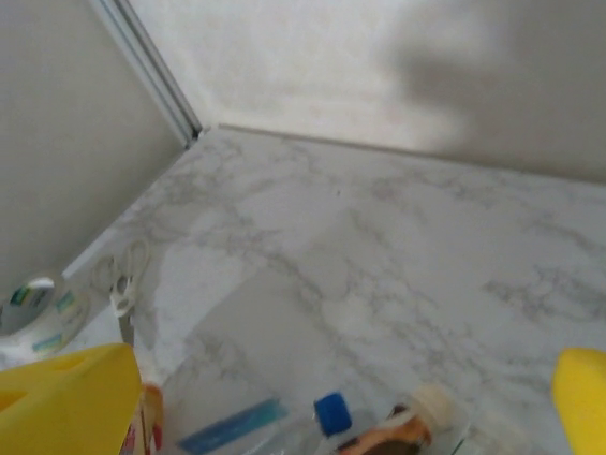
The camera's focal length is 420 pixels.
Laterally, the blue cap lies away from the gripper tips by 1.0 cm to the left.
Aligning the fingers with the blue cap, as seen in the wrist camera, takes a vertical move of 21.6 cm down.
